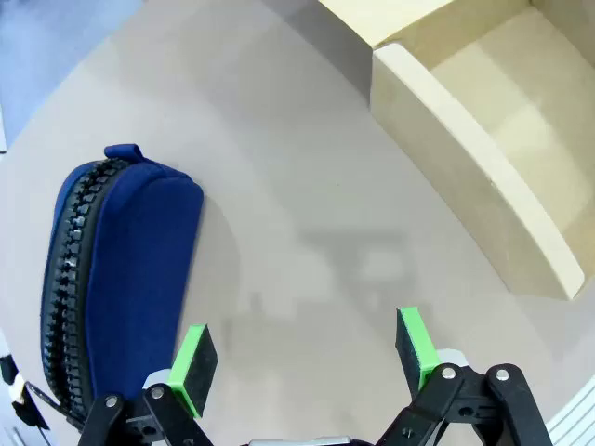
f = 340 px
Input: The surface at column 516, row 70 — depth? Report lengths in cm. Number only.
Output: 23.6
Input: Depth reading at the surface at column 134, row 251? Report lengths in cm. Number only.
Output: 20.1
Input: For my depth test, please say which of the surface at column 348, row 238 and the surface at column 125, row 151 is the farther object.
Output: surface at column 348, row 238
Input: Depth to the surface at column 414, row 103, please. Report lengths in cm. Number only.
Output: 17.6
